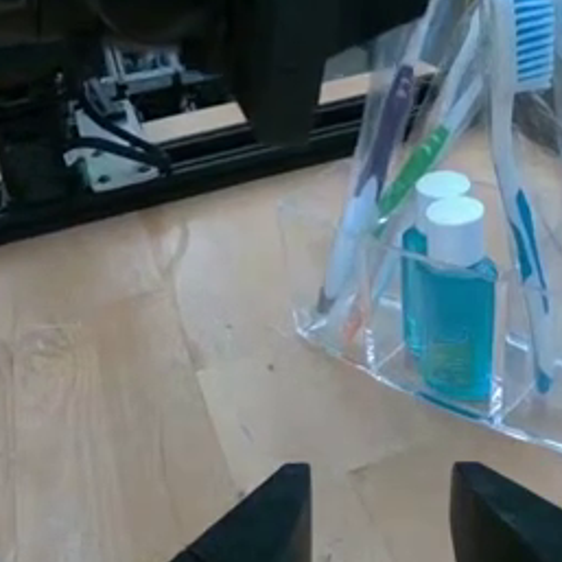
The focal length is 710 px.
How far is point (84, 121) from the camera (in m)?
0.534
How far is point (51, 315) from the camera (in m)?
0.429
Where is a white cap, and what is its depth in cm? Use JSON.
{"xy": [455, 246], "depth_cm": 27.4}
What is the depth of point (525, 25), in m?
0.269
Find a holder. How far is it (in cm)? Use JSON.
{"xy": [549, 420], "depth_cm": 30.8}
